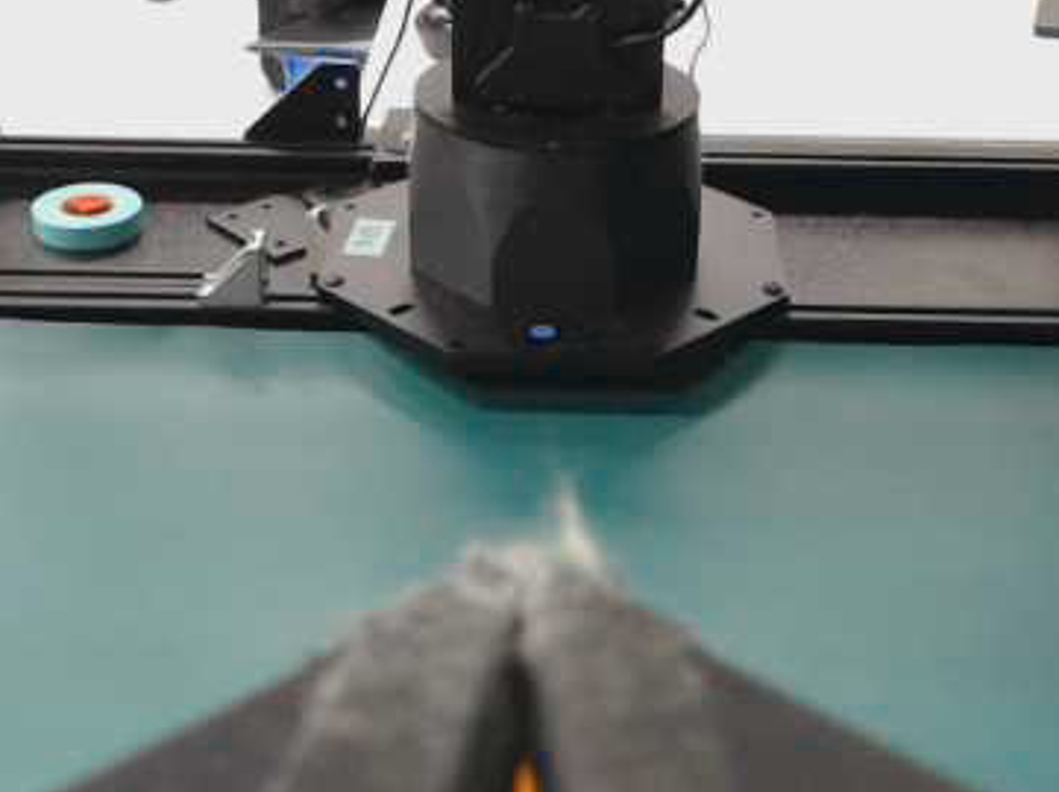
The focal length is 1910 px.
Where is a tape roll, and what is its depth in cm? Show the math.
Position in the image: (80, 215)
Edges: (33, 217), (142, 217)
Size in pixels = 142 - 33 = 109 px
Real size ~ 5.1 cm
Distance = focal length * real size / size in pixels = 1910 * 5.1 / 109 = 89.4 cm
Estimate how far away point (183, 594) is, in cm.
66.3
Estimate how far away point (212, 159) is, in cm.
97.5
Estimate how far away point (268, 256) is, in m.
0.883
